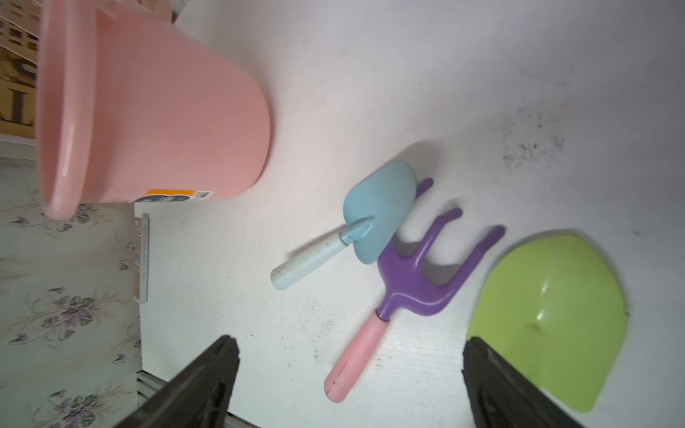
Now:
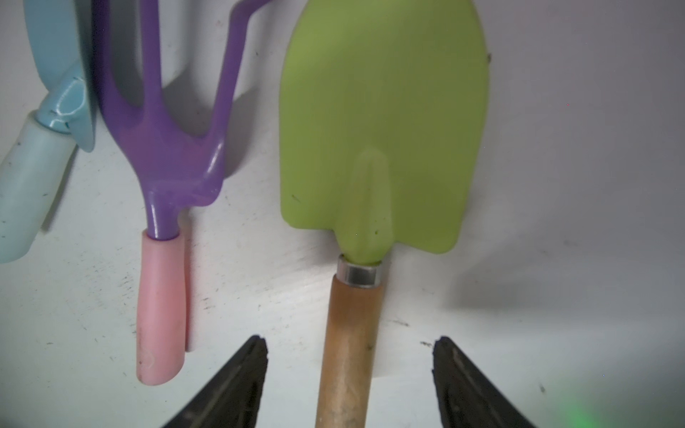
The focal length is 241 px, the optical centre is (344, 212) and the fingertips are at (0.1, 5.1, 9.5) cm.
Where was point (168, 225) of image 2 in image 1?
[389, 313]
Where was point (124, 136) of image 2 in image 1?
[386, 262]
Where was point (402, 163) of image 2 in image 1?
[557, 343]
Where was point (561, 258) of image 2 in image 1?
out of view
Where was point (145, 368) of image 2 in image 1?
[334, 388]
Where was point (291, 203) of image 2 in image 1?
[473, 334]
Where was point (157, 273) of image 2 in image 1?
[371, 335]
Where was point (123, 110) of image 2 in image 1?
[392, 252]
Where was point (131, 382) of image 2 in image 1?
[293, 387]
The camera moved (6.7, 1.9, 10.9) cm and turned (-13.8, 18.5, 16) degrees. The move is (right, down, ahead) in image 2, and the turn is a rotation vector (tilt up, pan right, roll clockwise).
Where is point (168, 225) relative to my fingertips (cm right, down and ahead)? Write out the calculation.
Match in image 1: (389, 313)
Lens distortion: small
Without the rotation = (389, 313) rotated by (13.8, -18.5, -16) degrees = (327, 245)
Disparity in x = 327 - 168 = 159 px
Pixels from centre = 327 - 344 = -17 px
Depth = (focal length × move right - pixels from centre × move ahead) / disparity = (241 × 6.7 - (-17) × 10.9) / 159 = (1614.7 - (-185.3)) / 159 = 1800 / 159 = 11.3 cm
Right of the camera = (x - centre x) × depth / focal length = (168 - 344) × 11.3 / 241 = -8.3 cm
Down from the camera = (y - centre y) × depth / focal length = (225 - 212) × 11.3 / 241 = 0.6 cm
From the fingertips = (right, down, depth) - fingertips = (-8.3, 0.6, 11.3) - (0.1, 5.1, 9.5) = (-8.4, -4.5, 1.8) cm
If I closed now, would that point be between the fingertips? no
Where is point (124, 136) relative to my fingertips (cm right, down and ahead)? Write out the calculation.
Match in image 1: (386, 262)
Lens distortion: small
Without the rotation = (386, 262) rotated by (13.8, -18.5, -16) degrees = (312, 201)
Disparity in x = 312 - 124 = 188 px
Pixels from centre = 312 - 344 = -32 px
Depth = (focal length × move right - pixels from centre × move ahead) / disparity = (241 × 6.7 - (-32) × 10.9) / 188 = (1614.7 - (-348.8)) / 188 = 1963.5 / 188 = 10.4 cm
Right of the camera ≈ -9.6 cm
Down from the camera ≈ -3.1 cm
From the fingertips = (right, down, depth) - fingertips = (-9.6, -3.1, 10.4) - (0.1, 5.1, 9.5) = (-9.7, -8.2, 0.9) cm
If I closed now, would that point be between the fingertips? no
